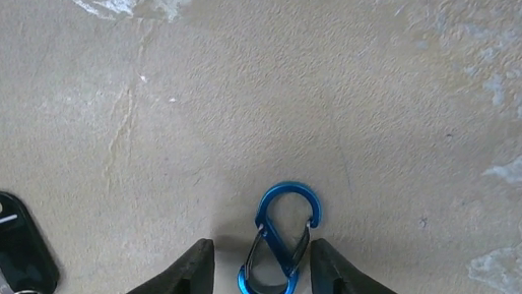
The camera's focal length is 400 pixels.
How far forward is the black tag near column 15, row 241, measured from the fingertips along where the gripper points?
Approximately 8 mm.

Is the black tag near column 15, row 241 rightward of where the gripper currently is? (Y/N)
N

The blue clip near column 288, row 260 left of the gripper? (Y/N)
N

